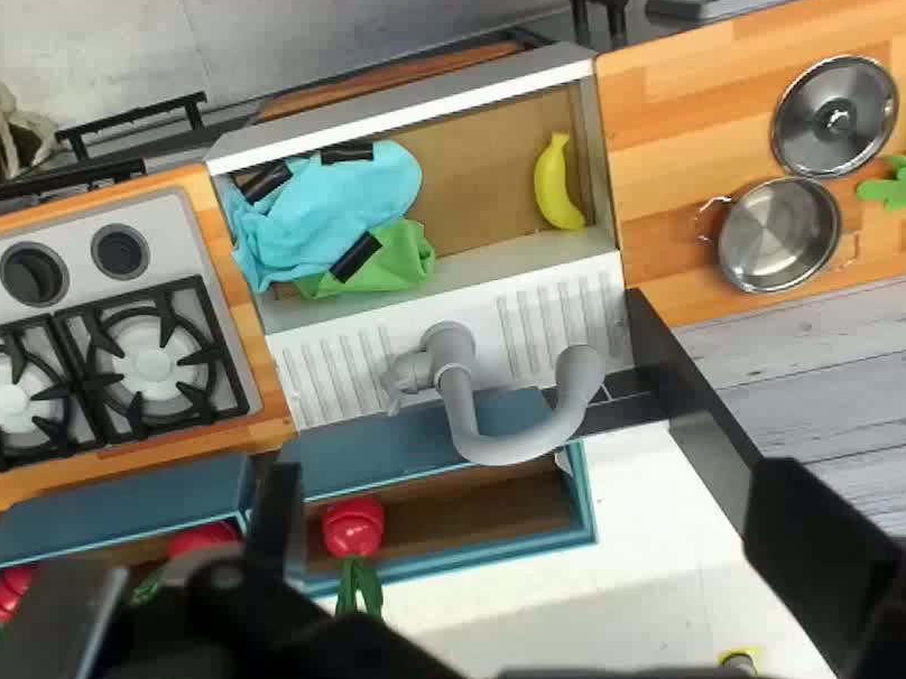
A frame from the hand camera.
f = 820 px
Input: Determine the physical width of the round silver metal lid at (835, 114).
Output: Roughly 95 mm.
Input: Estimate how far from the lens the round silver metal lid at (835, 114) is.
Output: Roughly 655 mm.
